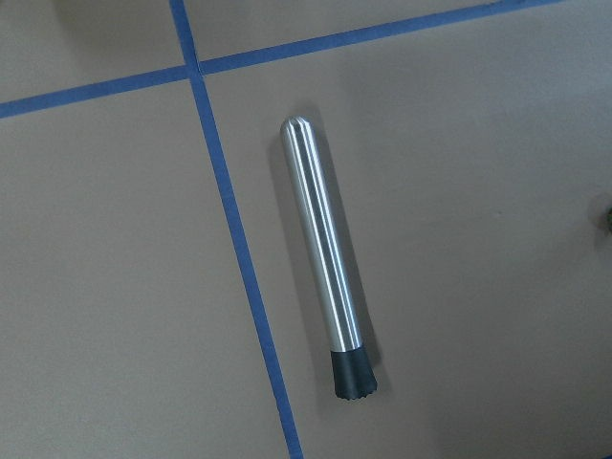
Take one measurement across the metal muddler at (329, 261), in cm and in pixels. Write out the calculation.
Real size ≈ 20.7 cm
Endpoints: (299, 116), (358, 397)
Apparent size = sqrt((358 - 299)^2 + (397 - 116)^2) = 287 px
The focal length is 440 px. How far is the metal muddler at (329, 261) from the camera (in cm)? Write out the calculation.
Depth = focal length * real size / apparent size = 440 * 20.7 / 287 = 31.7 cm
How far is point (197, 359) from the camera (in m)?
0.330
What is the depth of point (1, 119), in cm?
30.2
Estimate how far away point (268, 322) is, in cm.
33.7
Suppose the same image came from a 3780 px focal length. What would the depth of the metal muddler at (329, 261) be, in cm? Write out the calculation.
Depth = focal length * real size / apparent size = 3780 * 20.7 / 287 = 272.6 cm
